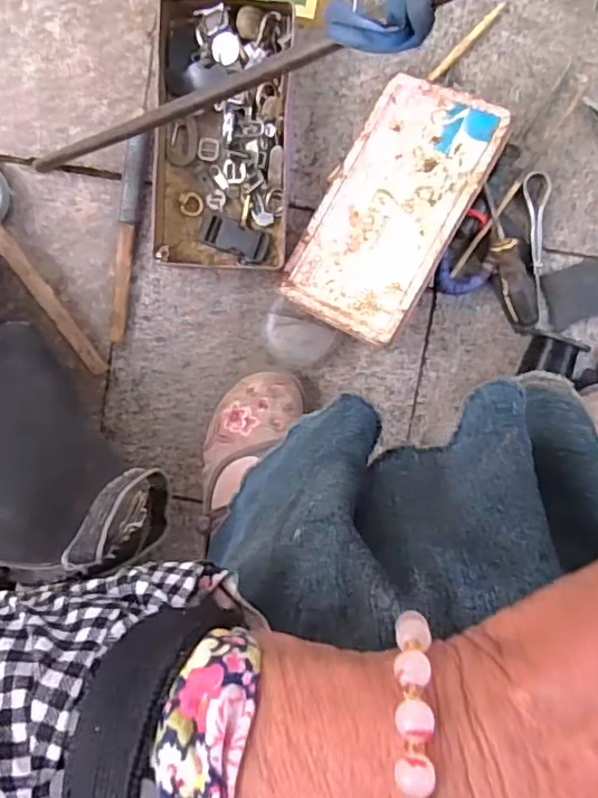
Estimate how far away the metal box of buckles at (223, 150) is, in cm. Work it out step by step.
Endpoints: (228, 0), (216, 269)
Real span ≈ 24.3 cm
Span in pixels = √((228 − 216)² + (269 − 0)²) = 269 px
Focal length ≈ 620 px
Distance = focal length × real span / span in pixels = 620 × 24.3 / 269 = 56.0 cm
